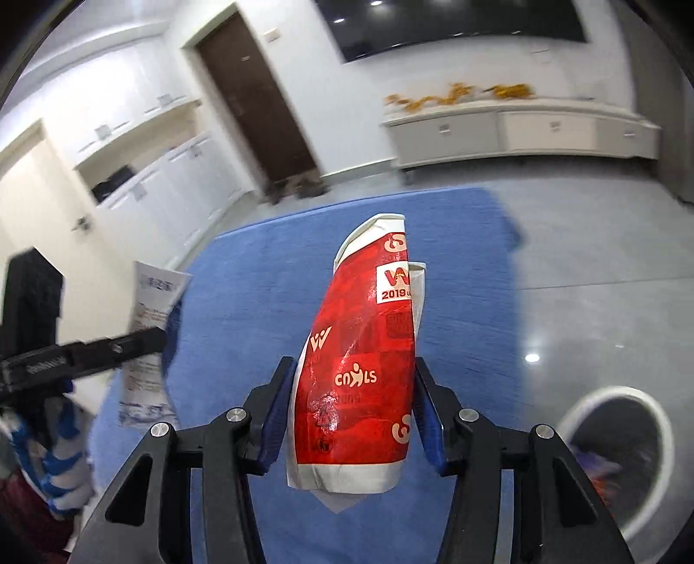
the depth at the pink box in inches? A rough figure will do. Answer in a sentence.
I can't tell, because I don't see any pink box.
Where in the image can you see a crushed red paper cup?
column 364, row 360
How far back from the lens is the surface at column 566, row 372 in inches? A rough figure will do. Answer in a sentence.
Along the camera's viewing axis, the surface at column 566, row 372 is 19 inches out.
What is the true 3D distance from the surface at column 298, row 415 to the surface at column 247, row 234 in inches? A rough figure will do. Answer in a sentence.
The estimated distance from the surface at column 247, row 234 to the surface at column 298, row 415 is 19 inches.
